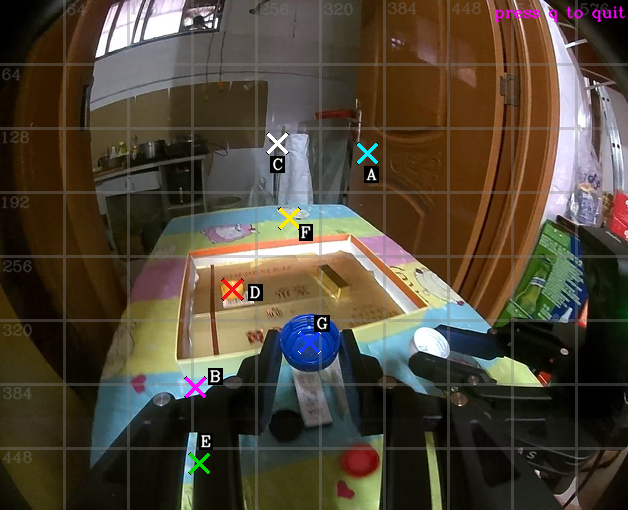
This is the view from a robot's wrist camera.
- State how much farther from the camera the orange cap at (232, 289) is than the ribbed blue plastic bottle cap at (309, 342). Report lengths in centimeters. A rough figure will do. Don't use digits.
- nineteen centimetres
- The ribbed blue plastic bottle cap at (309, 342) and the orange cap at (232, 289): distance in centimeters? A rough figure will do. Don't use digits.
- twenty-two centimetres
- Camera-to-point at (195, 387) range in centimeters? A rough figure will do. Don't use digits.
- twenty centimetres
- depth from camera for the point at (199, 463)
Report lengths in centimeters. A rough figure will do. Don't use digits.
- four centimetres
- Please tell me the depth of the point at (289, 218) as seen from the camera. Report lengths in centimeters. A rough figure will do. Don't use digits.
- sixty-one centimetres
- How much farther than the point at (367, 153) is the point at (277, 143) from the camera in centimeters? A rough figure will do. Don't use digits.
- ninety-four centimetres
